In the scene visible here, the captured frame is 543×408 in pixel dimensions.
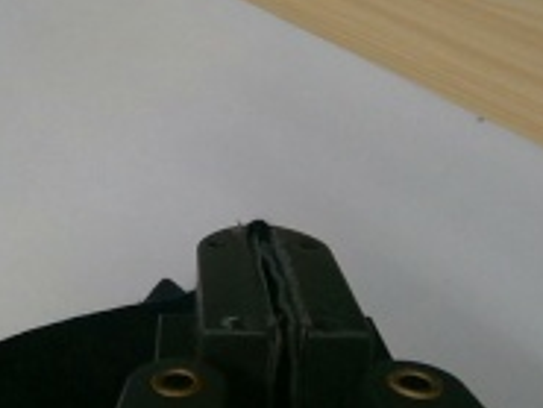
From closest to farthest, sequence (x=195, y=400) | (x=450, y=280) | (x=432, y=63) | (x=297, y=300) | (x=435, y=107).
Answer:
(x=195, y=400) → (x=297, y=300) → (x=450, y=280) → (x=435, y=107) → (x=432, y=63)

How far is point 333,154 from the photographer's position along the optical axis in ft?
0.83

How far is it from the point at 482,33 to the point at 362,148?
0.10 metres

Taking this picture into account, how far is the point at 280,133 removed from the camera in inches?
10.29

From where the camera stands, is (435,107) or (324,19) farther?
(324,19)

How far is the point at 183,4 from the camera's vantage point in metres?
0.31

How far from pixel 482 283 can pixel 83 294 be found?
13.8cm

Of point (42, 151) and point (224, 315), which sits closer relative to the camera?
point (224, 315)

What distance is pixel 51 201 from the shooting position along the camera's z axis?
0.834ft

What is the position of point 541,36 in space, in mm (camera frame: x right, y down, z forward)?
(120, -75, 307)

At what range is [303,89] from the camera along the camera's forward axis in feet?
0.90

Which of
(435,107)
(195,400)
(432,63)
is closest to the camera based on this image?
(195,400)

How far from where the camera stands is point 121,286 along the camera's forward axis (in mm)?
228

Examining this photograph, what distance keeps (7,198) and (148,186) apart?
0.06m

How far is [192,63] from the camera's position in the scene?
0.29 m

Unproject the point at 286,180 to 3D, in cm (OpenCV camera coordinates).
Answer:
(0.5, -0.9, 24.8)

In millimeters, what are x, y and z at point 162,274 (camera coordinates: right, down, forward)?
(-40, 26, 230)

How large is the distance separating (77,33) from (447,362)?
8.99 inches

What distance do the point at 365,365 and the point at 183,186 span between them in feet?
0.58

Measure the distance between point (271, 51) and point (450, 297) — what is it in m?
0.14

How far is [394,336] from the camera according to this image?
0.686 ft

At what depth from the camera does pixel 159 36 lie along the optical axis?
11.89 inches

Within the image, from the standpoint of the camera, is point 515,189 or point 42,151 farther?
point 42,151
